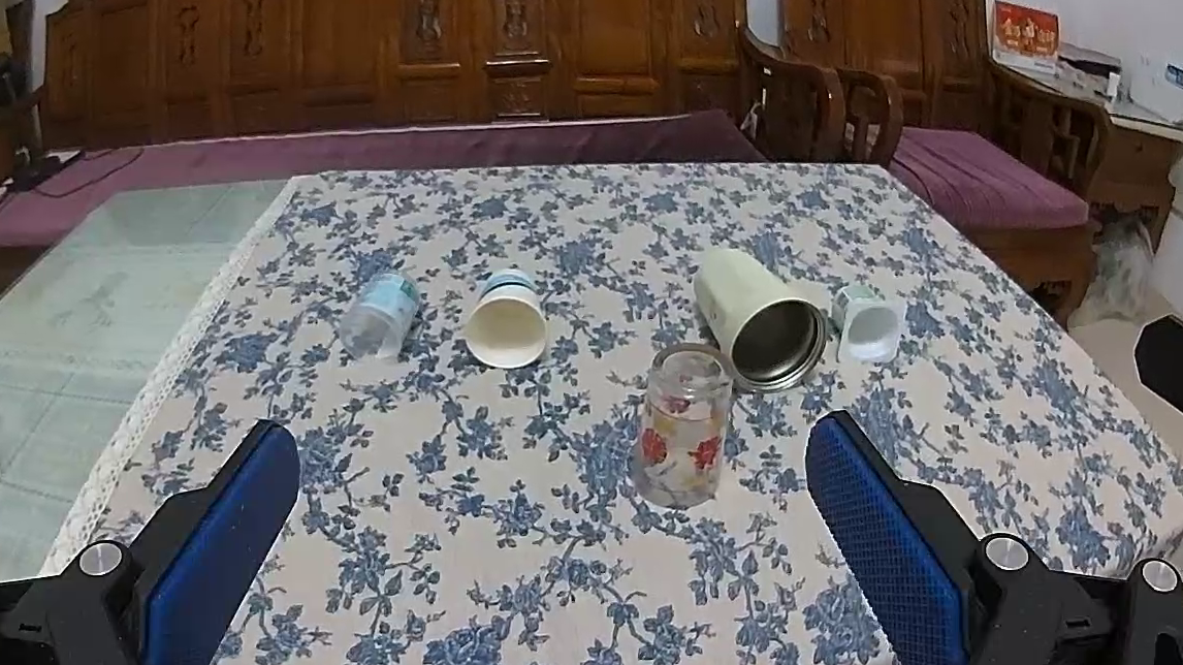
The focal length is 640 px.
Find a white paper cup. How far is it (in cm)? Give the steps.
Pixel: (506, 331)
Opposite edges: (462, 331), (542, 310)
Size in pixels = √((542 - 462)² + (331 - 310)²) = 83 px
Physical size ≈ 7.2 cm
Distance = focal length · physical size / size in pixels = 640 · 7.2 / 83 = 55.5 cm
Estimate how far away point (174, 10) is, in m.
1.492
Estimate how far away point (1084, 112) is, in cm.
114.6
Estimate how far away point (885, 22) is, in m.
1.534
